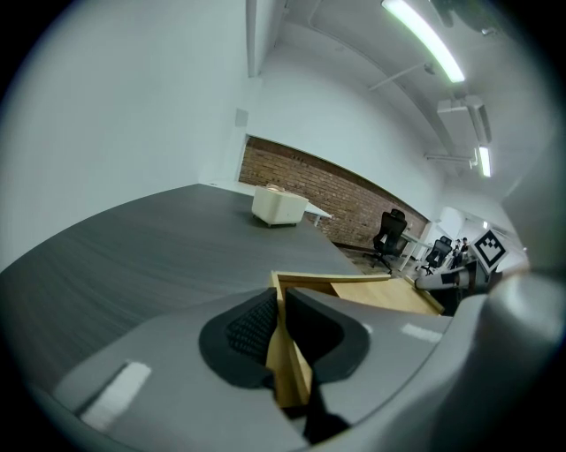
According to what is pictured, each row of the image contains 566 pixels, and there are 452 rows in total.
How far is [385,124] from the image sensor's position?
163.4 centimetres

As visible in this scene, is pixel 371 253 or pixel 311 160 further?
pixel 371 253

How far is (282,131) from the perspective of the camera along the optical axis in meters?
1.534

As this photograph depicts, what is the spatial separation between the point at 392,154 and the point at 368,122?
2.511 ft

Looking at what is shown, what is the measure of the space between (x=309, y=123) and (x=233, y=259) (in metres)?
2.003

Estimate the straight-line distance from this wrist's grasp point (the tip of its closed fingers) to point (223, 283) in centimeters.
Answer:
13.0

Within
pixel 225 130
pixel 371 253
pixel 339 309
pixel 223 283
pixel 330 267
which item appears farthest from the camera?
pixel 371 253

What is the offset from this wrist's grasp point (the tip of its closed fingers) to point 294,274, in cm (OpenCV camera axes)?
(0.5, -0.2, 2.5)

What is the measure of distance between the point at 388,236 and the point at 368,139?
1.638m

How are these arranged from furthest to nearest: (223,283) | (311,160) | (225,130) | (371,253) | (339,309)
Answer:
(371,253)
(311,160)
(225,130)
(223,283)
(339,309)

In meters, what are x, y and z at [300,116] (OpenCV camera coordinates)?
(0.254, -1.463, 1.482)

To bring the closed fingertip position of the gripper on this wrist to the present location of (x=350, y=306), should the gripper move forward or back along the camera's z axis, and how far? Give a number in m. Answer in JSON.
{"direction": "back", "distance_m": 0.044}

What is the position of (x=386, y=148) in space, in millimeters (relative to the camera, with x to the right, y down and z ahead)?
(1874, -1375, 1803)

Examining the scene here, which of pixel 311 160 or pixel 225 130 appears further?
pixel 311 160

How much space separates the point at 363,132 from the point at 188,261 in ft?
8.430

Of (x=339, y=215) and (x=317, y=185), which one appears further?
(x=339, y=215)

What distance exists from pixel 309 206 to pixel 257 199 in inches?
39.73

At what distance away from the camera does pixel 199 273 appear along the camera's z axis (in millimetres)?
188

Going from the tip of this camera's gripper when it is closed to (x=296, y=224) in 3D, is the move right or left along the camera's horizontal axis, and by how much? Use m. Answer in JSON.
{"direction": "right", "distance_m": 0.063}

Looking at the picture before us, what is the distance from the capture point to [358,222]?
2384 millimetres

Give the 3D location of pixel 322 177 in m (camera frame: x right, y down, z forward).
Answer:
(0.644, -0.757, 1.974)

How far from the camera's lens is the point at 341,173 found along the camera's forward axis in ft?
6.543

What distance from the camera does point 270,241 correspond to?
374mm

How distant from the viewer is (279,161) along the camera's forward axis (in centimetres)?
178.9

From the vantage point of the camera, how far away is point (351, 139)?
5.519ft

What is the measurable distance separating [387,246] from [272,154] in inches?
93.99

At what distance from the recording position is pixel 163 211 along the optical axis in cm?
32.3
